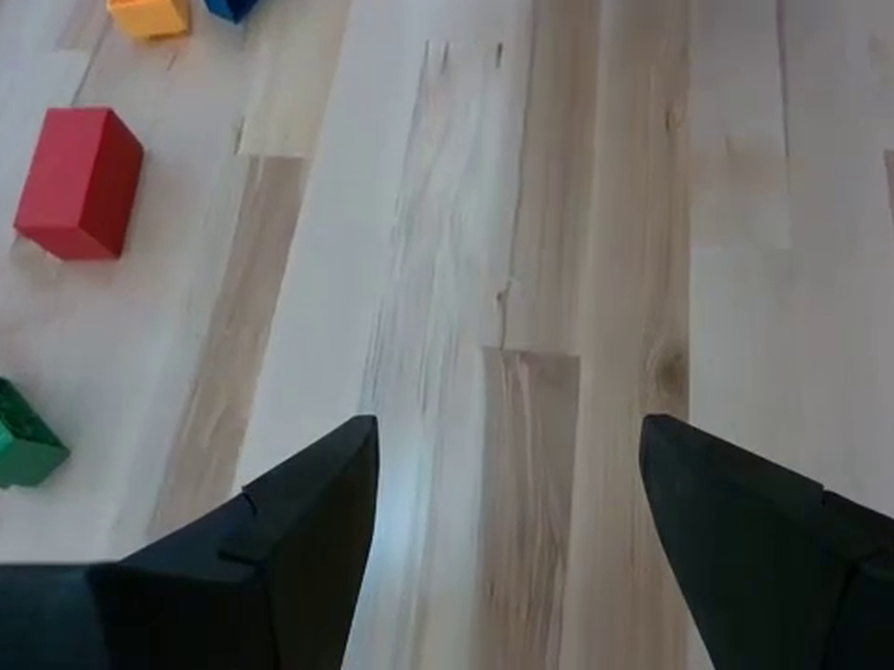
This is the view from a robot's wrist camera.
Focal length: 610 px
| Cam view up-or-down from the tool axis for the red block at [84, 170] | up |
| forward end effector travel left to the green block at [6, 449] | 0.092 meters |
| the red block at [84, 170] left-right relation to gripper | left |
